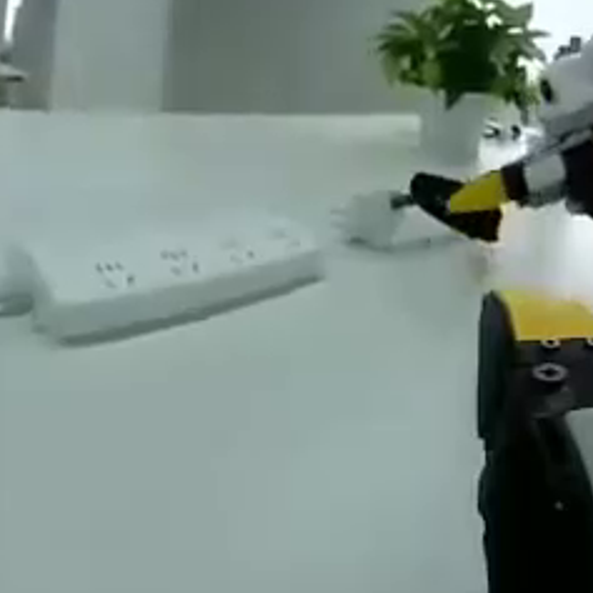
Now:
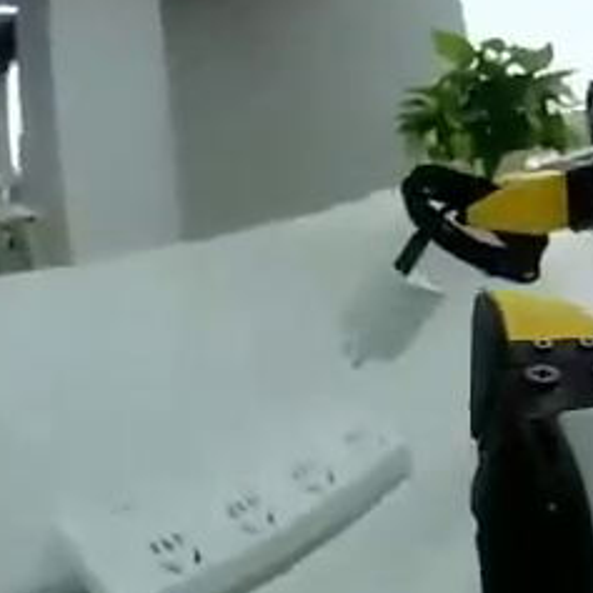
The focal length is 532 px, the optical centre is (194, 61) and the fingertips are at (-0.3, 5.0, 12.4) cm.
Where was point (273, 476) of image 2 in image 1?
[207, 245]
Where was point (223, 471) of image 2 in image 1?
[166, 234]
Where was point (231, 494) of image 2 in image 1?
[167, 246]
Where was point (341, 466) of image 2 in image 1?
[262, 251]
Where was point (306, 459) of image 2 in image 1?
[235, 240]
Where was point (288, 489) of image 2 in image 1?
[215, 253]
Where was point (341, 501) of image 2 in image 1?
[260, 273]
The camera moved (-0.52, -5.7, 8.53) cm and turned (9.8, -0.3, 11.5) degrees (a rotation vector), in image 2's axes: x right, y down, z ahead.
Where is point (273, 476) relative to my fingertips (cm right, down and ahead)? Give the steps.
Match in image 1: (207, 245)
Lens distortion: too large to triangulate
Estimated depth ≈ 22.0 cm
Right of the camera ≈ 4.3 cm
Down from the camera ≈ 22.4 cm
From the fingertips = (right, down, depth) − fingertips = (4.3, 22.4, 22.0) − (-0.3, 5.0, 12.4) = (4.6, 17.4, 9.6) cm
Would closing now pinch that exact spot? no
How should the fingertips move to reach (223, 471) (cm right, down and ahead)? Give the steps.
Match in image 1: (166, 234)
Lens distortion: too large to triangulate
Estimated depth ≈ 23.2 cm
Right of the camera ≈ 1.6 cm
Down from the camera ≈ 22.9 cm
From the fingertips = (right, down, depth) − fingertips = (1.6, 22.9, 23.2) − (-0.3, 5.0, 12.4) = (1.9, 17.9, 10.8) cm
Would closing now pinch that exact spot? no
